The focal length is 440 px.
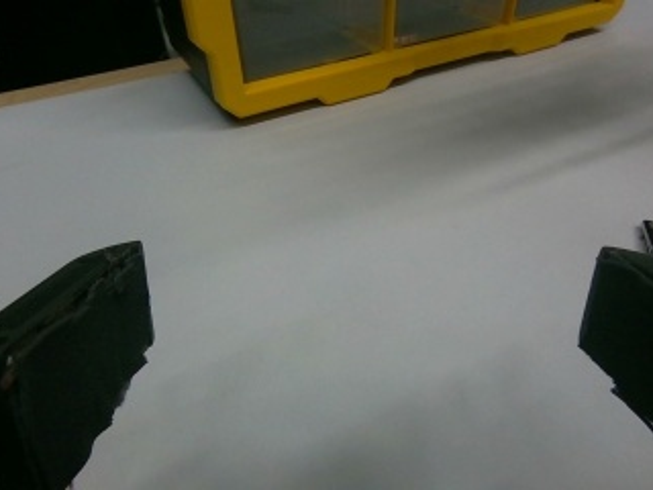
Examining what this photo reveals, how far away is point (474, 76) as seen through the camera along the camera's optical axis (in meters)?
0.359

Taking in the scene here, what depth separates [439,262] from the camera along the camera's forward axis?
20.6cm

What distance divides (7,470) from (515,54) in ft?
1.445

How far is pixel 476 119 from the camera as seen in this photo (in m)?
0.305

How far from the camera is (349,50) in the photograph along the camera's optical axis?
1.057 feet

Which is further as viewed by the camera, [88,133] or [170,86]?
[170,86]

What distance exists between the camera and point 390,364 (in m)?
0.167

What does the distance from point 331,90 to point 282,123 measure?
4.5 cm

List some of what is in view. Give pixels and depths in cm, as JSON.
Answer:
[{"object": "organiser", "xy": [372, 70], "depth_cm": 32.6}]

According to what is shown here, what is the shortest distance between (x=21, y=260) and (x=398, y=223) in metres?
0.188

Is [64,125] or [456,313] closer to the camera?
[456,313]

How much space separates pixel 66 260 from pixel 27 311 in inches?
6.76

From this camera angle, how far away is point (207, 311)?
188 mm

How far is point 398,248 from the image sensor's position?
8.41 inches

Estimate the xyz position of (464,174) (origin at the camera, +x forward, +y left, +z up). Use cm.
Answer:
(25.7, -8.0, 4.1)

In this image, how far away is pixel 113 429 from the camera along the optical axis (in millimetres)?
151

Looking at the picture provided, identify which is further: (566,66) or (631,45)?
(631,45)

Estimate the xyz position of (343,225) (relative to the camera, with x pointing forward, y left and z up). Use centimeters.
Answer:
(22.7, -0.9, 1.0)
